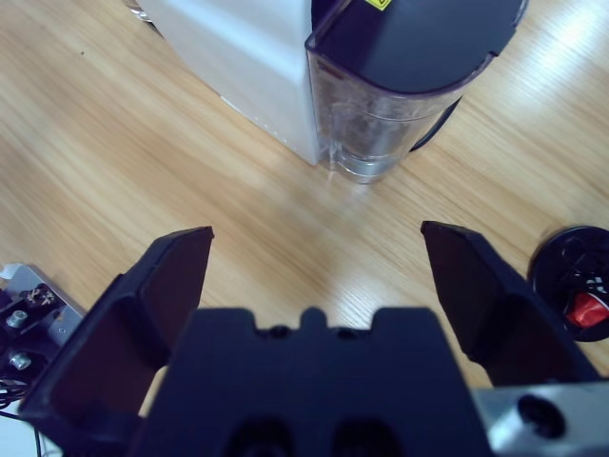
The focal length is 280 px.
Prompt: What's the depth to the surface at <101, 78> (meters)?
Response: 0.309

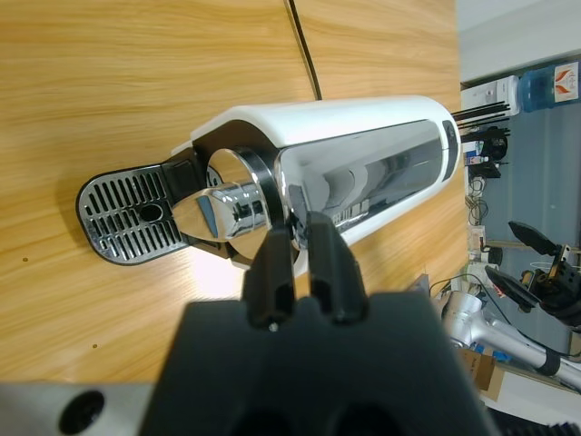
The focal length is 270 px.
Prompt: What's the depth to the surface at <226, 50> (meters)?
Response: 0.320

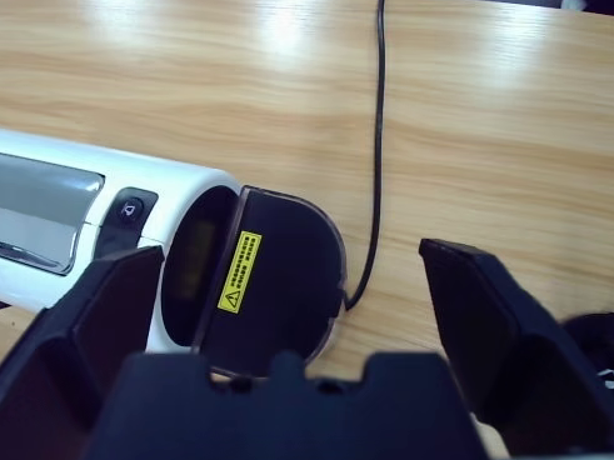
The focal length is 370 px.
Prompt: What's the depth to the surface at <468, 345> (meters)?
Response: 0.094

